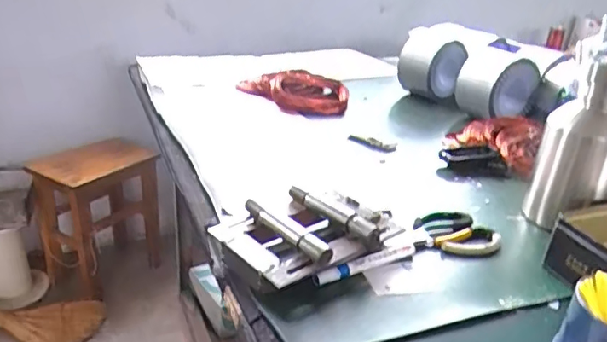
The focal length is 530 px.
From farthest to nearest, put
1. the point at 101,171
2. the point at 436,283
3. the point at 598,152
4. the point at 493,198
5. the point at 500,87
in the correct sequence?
the point at 101,171 > the point at 500,87 > the point at 493,198 > the point at 598,152 > the point at 436,283

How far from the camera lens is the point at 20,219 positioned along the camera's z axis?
1.571m

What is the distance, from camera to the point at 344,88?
128.2 cm

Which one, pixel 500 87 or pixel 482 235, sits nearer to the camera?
pixel 482 235

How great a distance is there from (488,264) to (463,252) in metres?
0.119

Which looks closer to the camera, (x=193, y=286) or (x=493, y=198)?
(x=493, y=198)

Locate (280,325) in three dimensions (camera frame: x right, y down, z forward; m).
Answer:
(-0.023, 0.155, 0.532)

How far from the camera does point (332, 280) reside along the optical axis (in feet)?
1.977

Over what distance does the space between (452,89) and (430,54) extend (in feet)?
0.350

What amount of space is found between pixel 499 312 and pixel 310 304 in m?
0.205

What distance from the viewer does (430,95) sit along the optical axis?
4.698ft

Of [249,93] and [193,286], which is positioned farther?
[193,286]

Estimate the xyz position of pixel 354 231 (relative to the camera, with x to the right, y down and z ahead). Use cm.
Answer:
(5.9, 7.0, 61.6)

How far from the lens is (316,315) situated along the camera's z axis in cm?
55.1

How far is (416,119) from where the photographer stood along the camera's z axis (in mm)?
1304

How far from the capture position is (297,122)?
1.253 metres

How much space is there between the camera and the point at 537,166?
78.5 cm

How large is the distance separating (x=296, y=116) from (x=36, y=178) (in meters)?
0.851

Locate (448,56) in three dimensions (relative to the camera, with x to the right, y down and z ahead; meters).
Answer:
(0.373, -0.295, 1.371)

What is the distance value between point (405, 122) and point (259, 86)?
1.216 feet

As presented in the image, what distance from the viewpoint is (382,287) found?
597mm

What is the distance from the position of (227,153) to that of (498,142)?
673 mm

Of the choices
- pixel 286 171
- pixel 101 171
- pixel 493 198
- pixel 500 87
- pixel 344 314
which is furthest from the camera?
pixel 101 171
